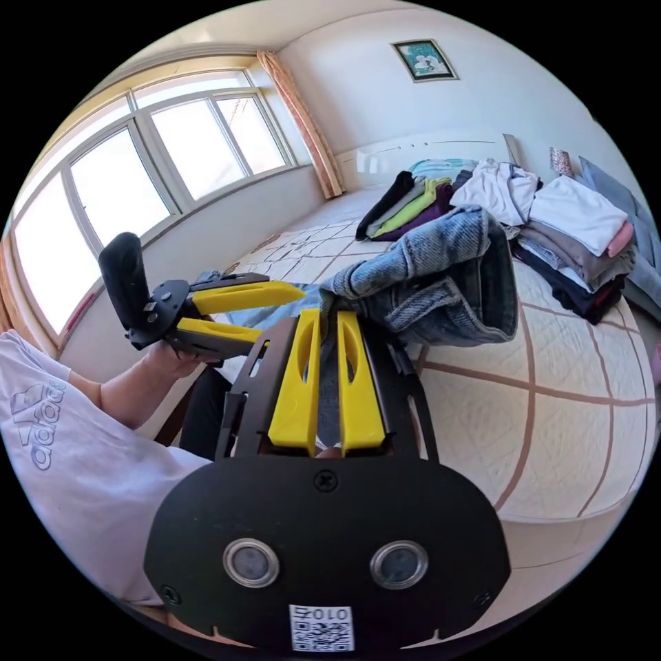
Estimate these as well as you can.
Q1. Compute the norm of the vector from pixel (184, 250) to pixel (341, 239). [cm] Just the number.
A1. 99.9

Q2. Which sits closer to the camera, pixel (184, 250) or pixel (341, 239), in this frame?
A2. pixel (341, 239)

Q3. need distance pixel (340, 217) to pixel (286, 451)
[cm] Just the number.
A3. 121.5

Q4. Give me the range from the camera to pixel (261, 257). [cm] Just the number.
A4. 96.8

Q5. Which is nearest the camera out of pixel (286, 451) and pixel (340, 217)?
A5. pixel (286, 451)

